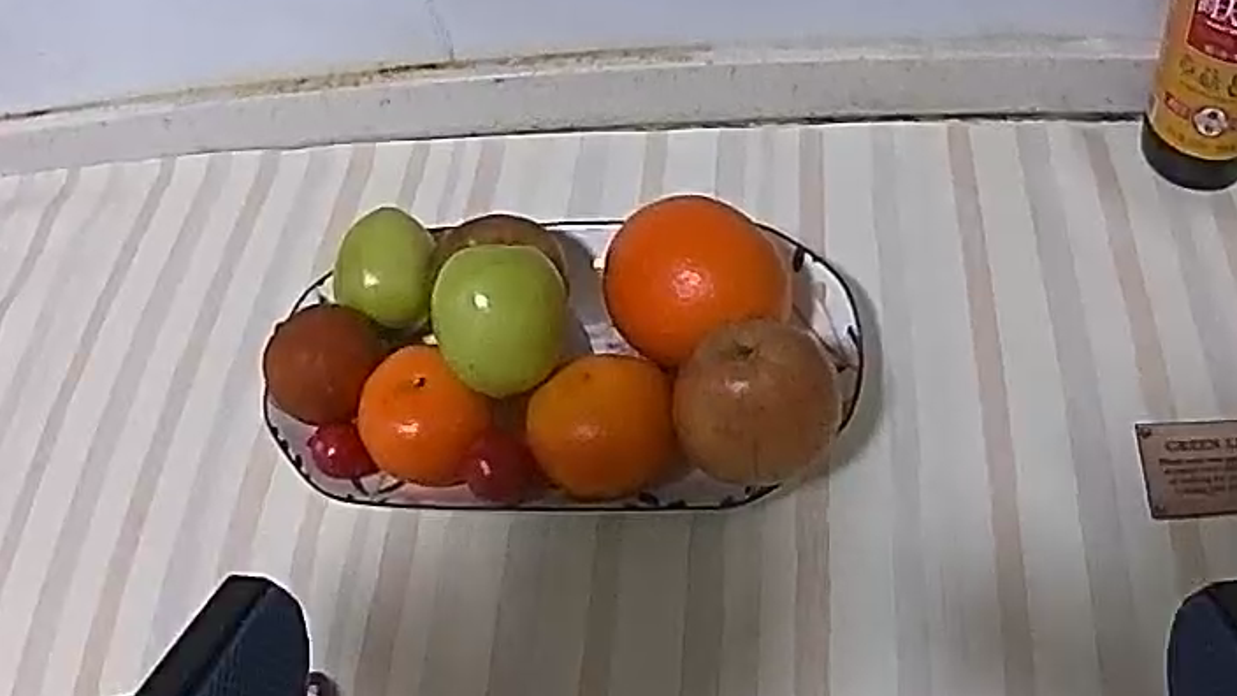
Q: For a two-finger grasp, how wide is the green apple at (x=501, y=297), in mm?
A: Just about 54 mm.
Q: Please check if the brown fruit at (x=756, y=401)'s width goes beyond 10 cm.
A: no
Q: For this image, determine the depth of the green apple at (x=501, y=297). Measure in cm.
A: That's 41.3 cm.
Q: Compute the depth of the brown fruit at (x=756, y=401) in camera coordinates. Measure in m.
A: Around 0.387 m.
